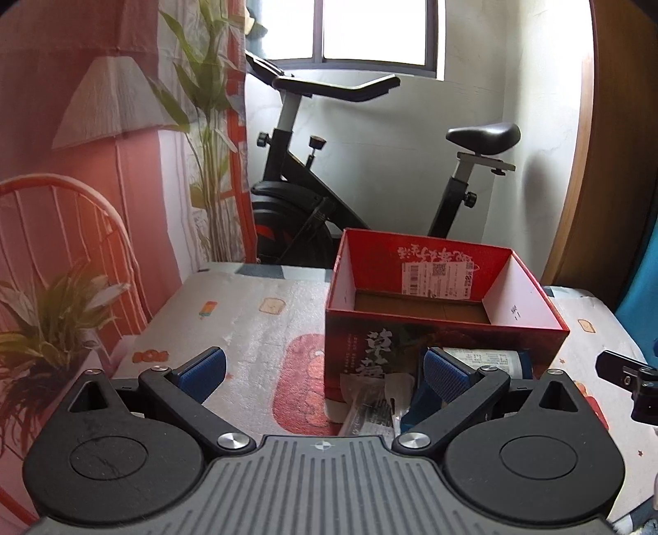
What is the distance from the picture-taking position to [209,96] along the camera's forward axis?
554mm

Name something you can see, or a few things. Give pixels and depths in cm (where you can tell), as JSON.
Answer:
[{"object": "clear plastic-wrapped packet", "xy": [370, 405]}, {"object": "exercise bike", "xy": [313, 198], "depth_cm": 97.4}, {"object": "open red cardboard box", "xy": [436, 333], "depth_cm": 31.3}, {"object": "table cover", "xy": [255, 321], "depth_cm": 49.9}]

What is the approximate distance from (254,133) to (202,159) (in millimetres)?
659

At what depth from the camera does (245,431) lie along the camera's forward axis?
0.324m

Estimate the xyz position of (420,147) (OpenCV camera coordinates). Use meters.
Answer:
(0.378, -0.514, 1.104)

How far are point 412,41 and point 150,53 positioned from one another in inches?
45.31

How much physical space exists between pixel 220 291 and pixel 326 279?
0.211 m

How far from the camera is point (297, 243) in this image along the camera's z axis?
103.0cm

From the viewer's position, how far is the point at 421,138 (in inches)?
42.66

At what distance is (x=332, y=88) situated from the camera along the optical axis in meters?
0.622

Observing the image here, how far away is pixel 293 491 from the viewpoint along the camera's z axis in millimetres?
45

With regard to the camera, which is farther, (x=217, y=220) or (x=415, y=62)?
(x=415, y=62)

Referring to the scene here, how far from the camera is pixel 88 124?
0.268 metres

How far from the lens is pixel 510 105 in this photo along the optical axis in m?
0.881

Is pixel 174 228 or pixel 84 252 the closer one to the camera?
pixel 84 252

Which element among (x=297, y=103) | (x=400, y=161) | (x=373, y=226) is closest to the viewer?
(x=297, y=103)

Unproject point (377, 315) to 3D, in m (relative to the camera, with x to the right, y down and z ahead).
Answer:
(0.055, 0.040, 0.315)

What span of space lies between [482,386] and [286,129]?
37.62 inches
